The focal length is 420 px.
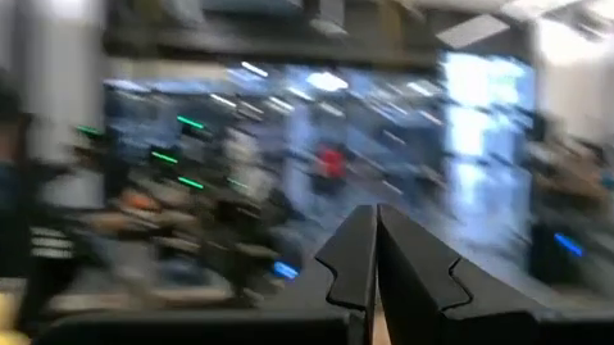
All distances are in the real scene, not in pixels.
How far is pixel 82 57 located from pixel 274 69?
166.1 centimetres

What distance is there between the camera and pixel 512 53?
3.954m

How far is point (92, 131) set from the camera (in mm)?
3567

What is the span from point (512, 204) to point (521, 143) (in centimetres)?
63.5

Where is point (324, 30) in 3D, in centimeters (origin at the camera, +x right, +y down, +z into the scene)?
(18.7, -143.0, 413.5)

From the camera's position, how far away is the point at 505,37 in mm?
3975

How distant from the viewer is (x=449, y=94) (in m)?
4.172

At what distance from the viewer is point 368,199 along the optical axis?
14.191 feet

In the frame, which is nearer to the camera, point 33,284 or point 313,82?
point 33,284

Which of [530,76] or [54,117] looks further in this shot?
[530,76]

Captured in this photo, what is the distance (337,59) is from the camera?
13.688ft

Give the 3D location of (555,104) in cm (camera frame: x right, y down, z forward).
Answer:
(236.3, -64.3, 372.6)

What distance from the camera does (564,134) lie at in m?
3.668

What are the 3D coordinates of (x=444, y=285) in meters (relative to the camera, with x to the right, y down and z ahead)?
(0.022, 0.018, 0.064)

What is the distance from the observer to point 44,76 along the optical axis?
335.6 centimetres

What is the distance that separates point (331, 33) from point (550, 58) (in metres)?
2.136

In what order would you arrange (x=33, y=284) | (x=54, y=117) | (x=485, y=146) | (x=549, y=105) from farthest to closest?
(x=485, y=146) → (x=549, y=105) → (x=54, y=117) → (x=33, y=284)

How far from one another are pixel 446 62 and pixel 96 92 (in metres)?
3.286

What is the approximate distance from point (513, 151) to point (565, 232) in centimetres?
94.3

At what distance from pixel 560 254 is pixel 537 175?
77.2 cm

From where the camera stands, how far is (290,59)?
4.199 metres

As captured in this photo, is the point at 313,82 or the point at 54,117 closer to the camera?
the point at 54,117

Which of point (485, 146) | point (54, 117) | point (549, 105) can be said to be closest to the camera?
point (54, 117)
